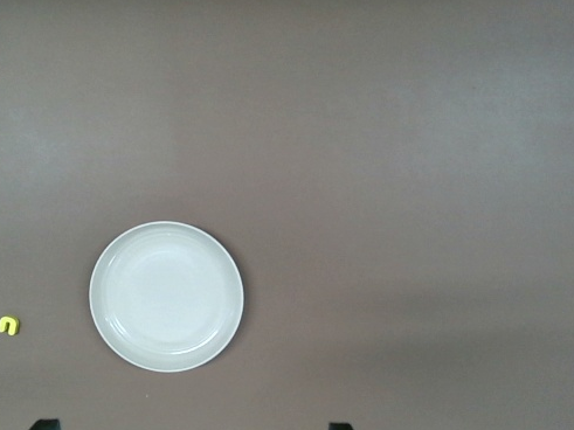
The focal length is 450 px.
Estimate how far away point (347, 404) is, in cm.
62.8
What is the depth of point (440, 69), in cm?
55.6
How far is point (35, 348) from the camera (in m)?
0.622
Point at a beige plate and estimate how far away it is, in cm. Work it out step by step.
Position in the image: (165, 295)
Opposite edges: (89, 296), (243, 296)
Size in the image = 243 − 89 = 154 px
Actual size ≈ 20.0 cm
Distance from the camera = focal length × actual size ÷ size in the image = 450 × 20.0 ÷ 154 = 58.4 cm
